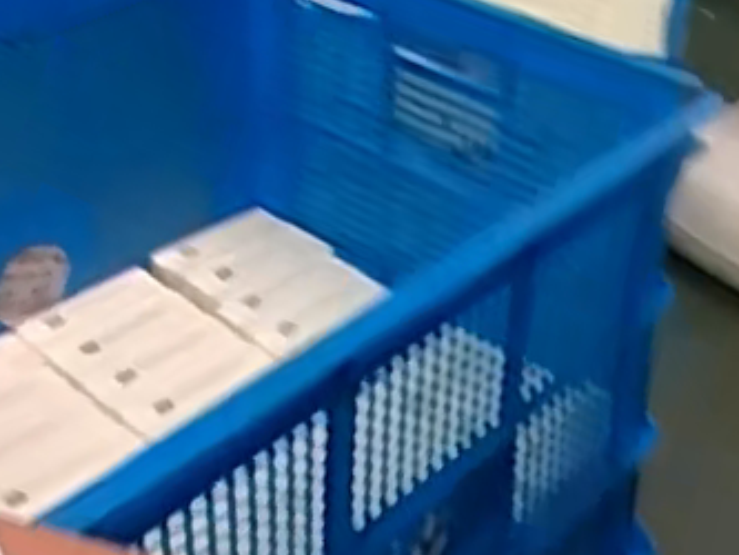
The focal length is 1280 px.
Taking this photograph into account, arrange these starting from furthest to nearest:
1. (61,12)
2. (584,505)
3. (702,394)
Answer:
1. (702,394)
2. (61,12)
3. (584,505)

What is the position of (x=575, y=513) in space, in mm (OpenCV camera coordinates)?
(180, 206, 1124)

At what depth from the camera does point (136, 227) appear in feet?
4.457

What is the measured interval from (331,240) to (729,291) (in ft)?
4.494

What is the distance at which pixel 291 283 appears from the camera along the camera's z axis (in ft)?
4.355

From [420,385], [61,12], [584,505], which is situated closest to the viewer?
[420,385]

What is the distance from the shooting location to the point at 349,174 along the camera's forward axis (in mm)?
1328

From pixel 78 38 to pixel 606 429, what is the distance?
63.3 centimetres

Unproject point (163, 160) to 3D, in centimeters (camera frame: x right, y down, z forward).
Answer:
(-20.8, -12.1, 135.4)

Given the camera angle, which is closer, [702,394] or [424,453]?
[424,453]

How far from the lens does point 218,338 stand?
127.9cm

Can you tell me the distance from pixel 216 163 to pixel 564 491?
0.518m

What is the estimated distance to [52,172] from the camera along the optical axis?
4.350 ft

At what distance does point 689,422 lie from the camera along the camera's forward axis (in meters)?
2.236

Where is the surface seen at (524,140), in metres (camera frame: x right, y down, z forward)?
(0.142, -0.125, 1.166)

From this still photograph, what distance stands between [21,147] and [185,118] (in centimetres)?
15.6

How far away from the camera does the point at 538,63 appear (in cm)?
111.0

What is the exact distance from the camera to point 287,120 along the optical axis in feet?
4.351

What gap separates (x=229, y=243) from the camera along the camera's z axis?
4.526 ft

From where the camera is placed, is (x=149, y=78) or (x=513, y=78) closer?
(x=513, y=78)

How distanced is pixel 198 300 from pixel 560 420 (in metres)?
0.441

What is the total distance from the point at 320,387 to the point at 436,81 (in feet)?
1.753

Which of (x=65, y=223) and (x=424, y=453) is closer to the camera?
(x=424, y=453)
